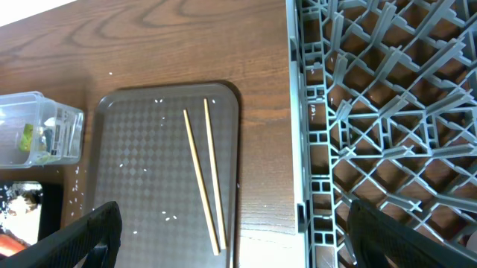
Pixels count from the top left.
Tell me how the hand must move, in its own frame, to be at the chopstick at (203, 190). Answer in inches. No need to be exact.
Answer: Left: 2 in / down: 7 in / forward: 10 in.
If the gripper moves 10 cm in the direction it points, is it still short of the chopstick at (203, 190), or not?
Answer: Yes.
